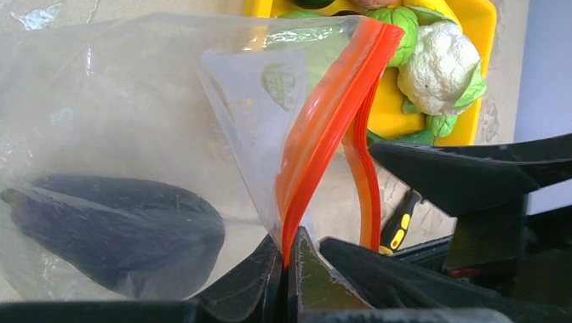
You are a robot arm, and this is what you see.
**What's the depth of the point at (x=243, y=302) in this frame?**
about 7.3 centimetres

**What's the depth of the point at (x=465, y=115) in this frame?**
about 50.7 centimetres

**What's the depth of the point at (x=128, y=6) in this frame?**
about 30.1 centimetres

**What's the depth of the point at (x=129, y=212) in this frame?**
about 31.6 centimetres

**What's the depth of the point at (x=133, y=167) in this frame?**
about 31.7 centimetres

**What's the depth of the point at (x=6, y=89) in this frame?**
about 26.6 centimetres

